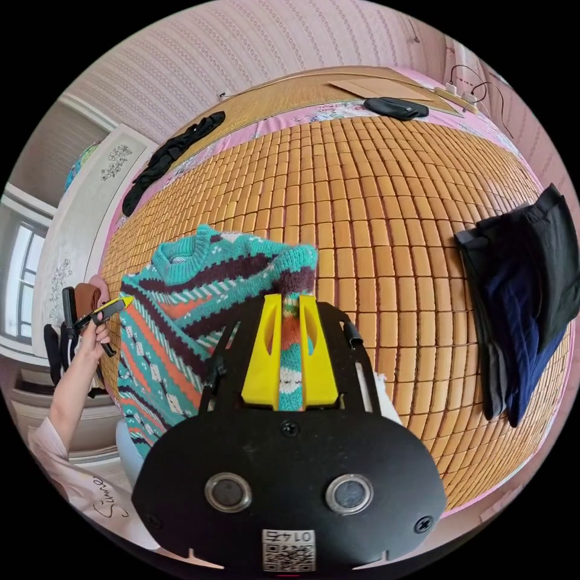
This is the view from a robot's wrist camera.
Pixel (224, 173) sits 12 inches from the camera.
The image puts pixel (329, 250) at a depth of 8 inches.
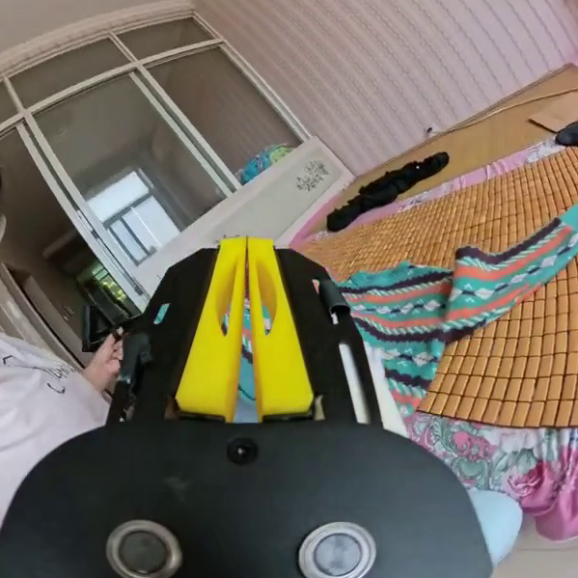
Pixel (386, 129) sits 68 inches from the camera.
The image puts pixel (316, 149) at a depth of 81 inches.
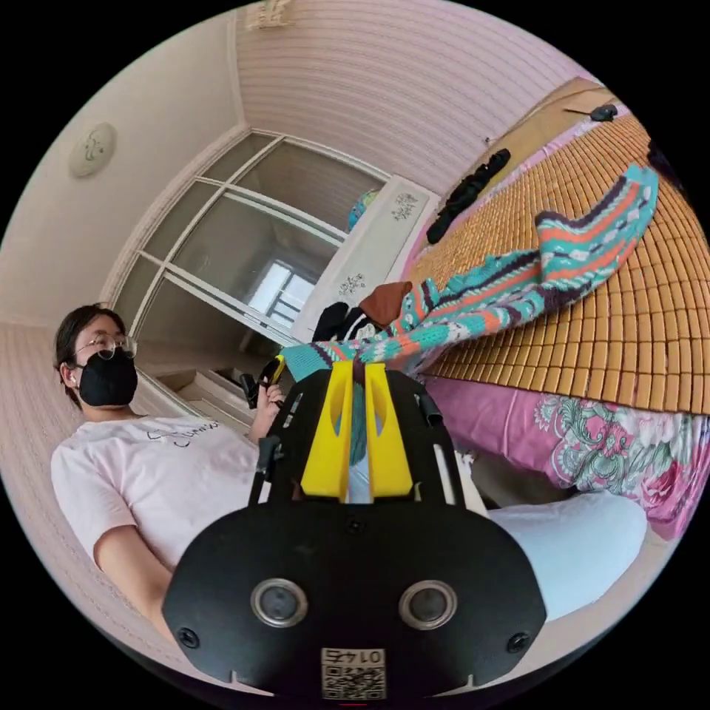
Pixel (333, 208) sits 67 inches from the camera.
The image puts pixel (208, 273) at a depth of 55 inches.
